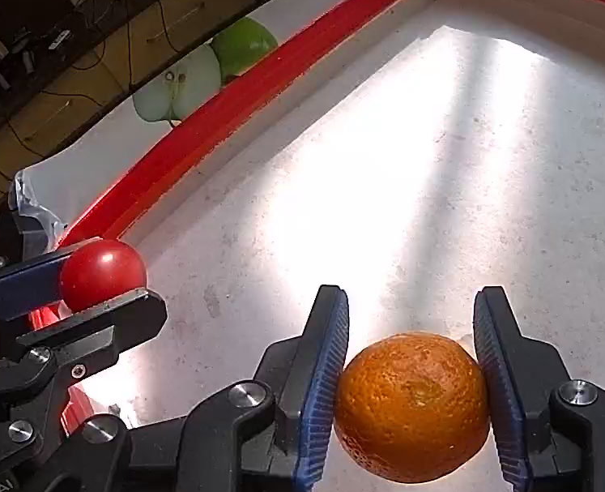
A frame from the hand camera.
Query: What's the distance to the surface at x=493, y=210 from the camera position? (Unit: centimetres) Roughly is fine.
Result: Approximately 18 cm
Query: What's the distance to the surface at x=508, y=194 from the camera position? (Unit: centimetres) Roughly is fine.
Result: Approximately 18 cm
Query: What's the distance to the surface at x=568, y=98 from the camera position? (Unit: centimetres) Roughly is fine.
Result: Approximately 19 cm
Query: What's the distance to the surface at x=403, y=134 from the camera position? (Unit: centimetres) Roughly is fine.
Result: Approximately 21 cm
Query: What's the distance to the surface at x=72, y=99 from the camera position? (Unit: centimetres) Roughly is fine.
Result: Approximately 156 cm
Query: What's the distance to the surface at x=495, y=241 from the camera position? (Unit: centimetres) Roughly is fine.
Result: Approximately 17 cm
